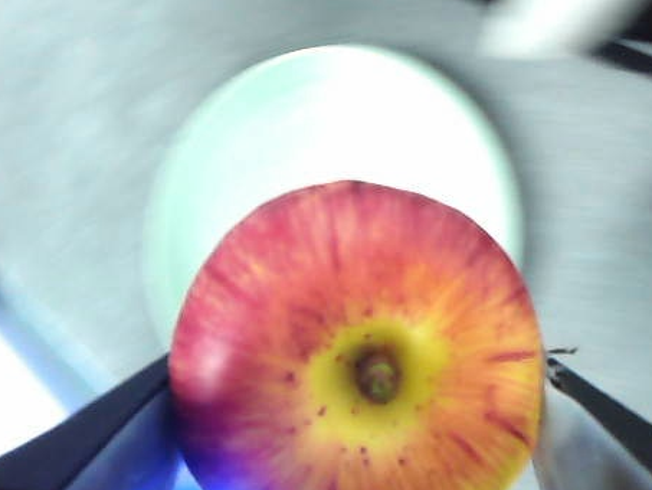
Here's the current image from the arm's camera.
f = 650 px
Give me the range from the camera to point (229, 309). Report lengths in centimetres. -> 11.9
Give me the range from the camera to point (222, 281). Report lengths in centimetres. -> 12.0
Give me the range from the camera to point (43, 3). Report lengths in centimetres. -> 47.2
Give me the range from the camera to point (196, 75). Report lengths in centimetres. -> 40.5
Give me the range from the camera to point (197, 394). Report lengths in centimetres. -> 12.0
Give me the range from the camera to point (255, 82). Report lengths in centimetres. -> 35.9
